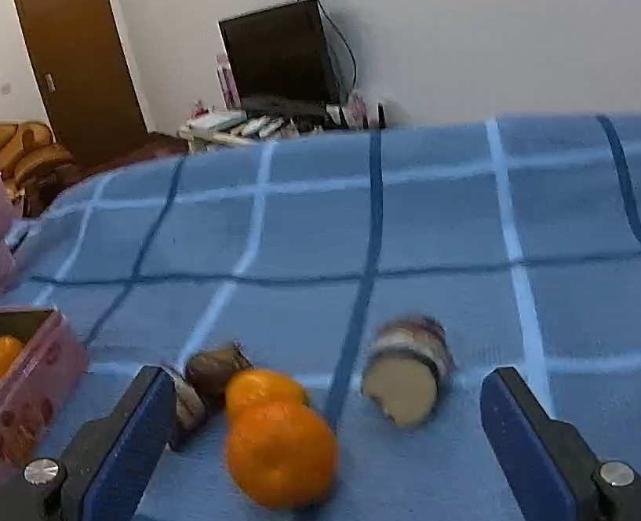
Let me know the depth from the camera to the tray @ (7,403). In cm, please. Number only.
24
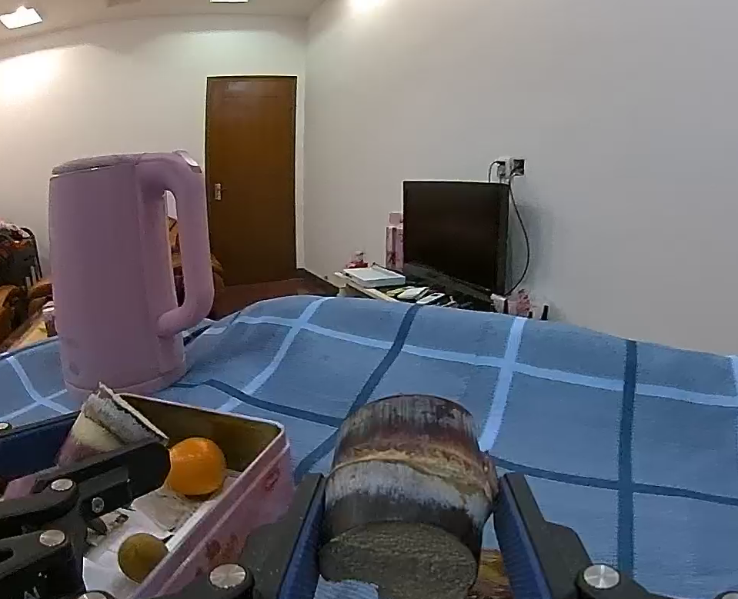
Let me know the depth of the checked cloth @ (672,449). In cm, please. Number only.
29
